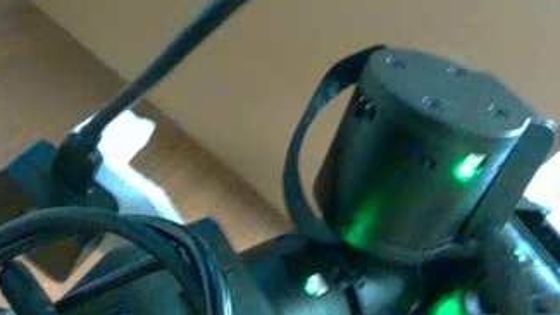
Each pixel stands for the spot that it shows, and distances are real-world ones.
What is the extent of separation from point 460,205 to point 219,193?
73.1cm

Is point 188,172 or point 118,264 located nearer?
point 118,264

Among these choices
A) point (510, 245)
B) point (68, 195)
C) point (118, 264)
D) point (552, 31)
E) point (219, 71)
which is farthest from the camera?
point (219, 71)

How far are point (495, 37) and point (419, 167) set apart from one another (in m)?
0.759

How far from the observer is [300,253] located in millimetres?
208

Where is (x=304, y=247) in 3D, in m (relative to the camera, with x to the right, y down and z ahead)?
(0.008, 0.034, 0.212)

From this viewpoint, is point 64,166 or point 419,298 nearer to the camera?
point 64,166

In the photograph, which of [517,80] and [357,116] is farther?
[517,80]

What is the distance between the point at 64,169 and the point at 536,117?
165 mm

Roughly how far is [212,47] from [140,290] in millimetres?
831

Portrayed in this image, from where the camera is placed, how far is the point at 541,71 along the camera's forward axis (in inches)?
34.42

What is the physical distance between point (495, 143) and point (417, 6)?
74.0 centimetres

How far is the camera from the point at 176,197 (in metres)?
0.822

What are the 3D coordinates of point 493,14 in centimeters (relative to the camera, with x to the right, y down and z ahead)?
(31.5, -21.3, 86.1)

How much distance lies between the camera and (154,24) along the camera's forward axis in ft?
3.122

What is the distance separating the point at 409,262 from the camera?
216 mm

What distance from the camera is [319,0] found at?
2.938 ft

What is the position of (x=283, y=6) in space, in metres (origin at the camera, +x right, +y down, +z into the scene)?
(0.003, -0.244, 0.907)

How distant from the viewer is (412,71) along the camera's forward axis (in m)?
0.202

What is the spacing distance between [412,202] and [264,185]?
81.5 centimetres

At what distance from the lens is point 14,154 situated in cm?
64.5

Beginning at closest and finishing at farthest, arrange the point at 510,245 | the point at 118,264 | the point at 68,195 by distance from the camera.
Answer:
the point at 118,264, the point at 68,195, the point at 510,245

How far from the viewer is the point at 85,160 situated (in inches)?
7.40
